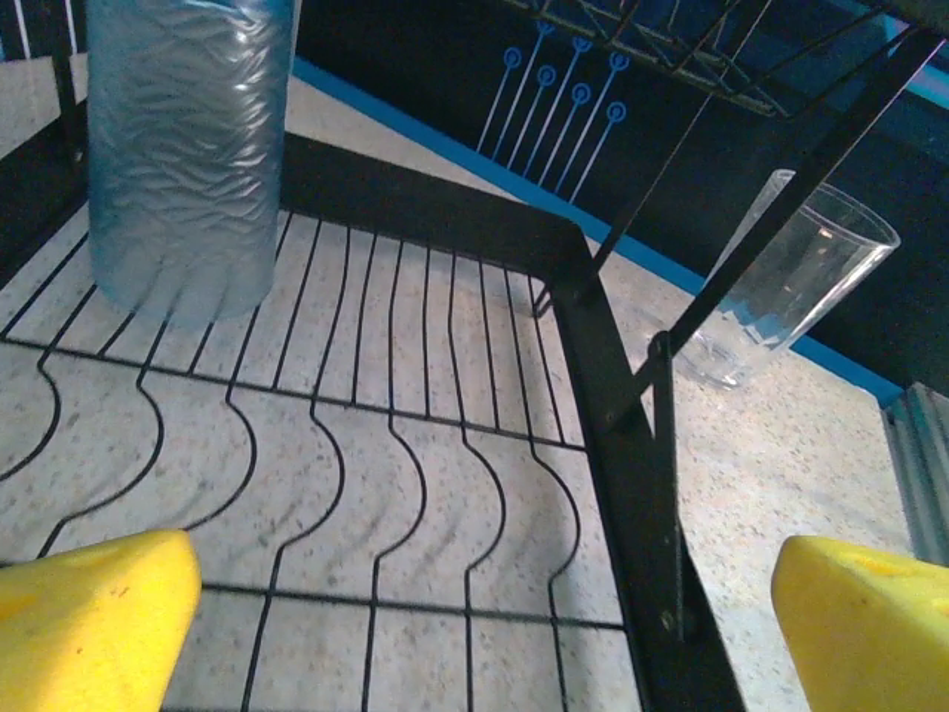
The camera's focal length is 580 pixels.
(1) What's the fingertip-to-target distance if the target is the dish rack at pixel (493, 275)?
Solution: About 345 millimetres
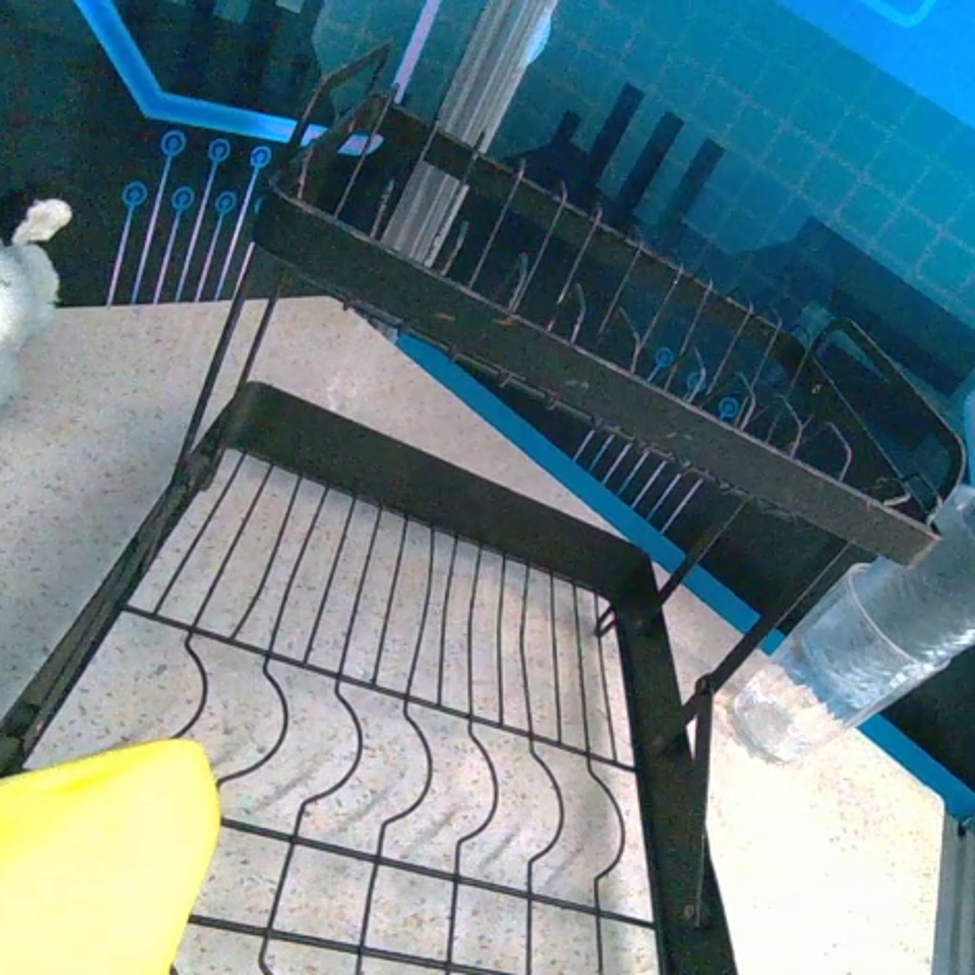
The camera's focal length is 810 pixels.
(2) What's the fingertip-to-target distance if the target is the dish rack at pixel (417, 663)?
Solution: About 388 millimetres
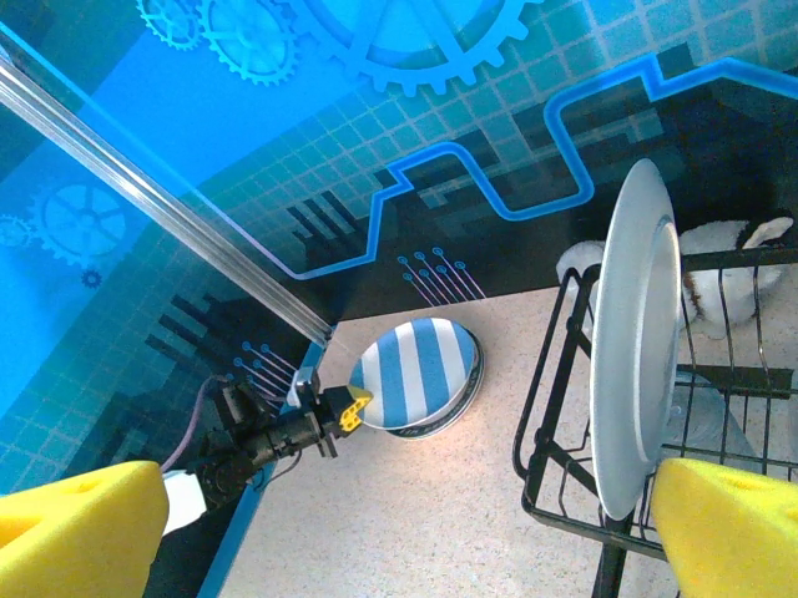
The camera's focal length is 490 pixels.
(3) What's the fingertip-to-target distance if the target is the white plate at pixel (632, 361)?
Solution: About 169 millimetres
